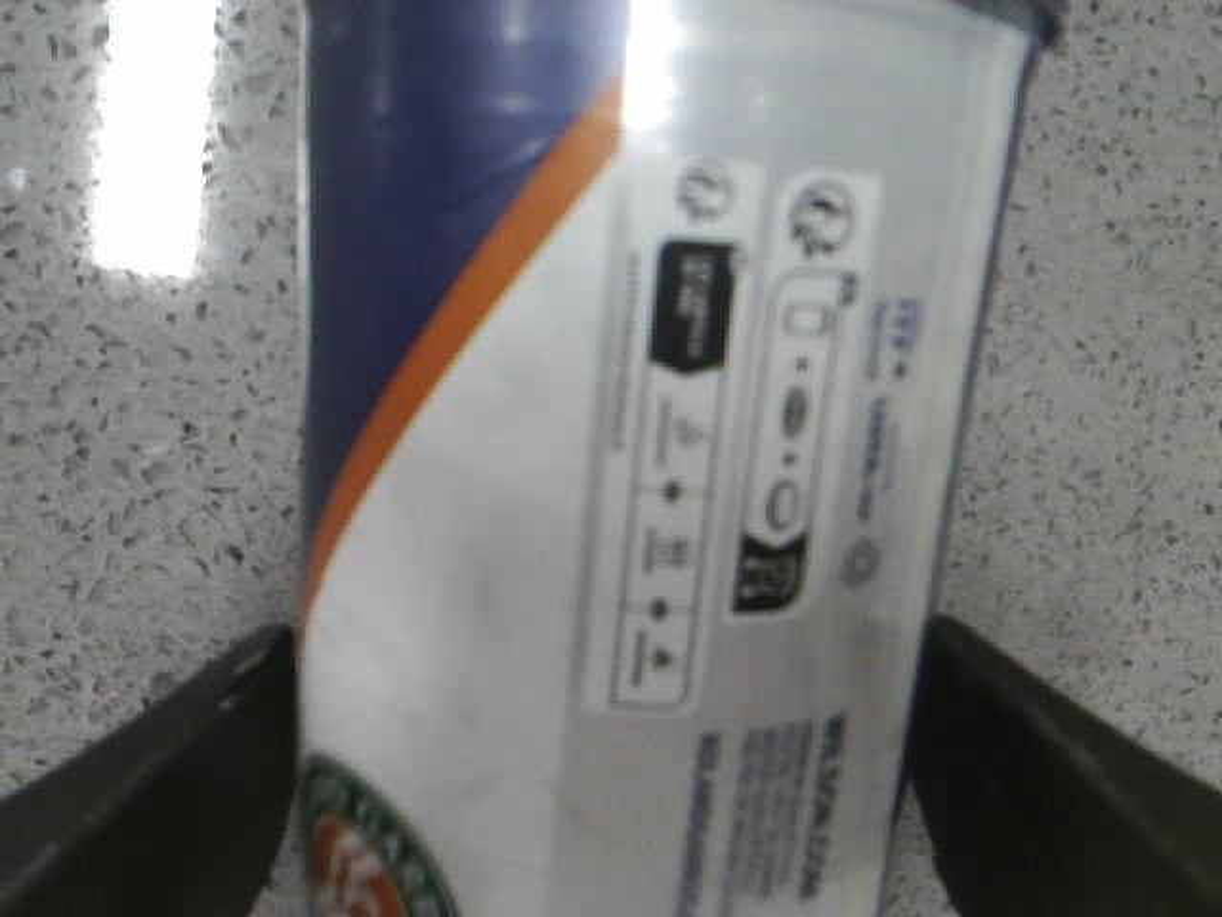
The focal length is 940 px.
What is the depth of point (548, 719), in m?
0.08
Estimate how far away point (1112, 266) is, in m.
0.17
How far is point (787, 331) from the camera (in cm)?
8.0
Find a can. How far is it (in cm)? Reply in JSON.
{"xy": [646, 258], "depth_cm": 7.7}
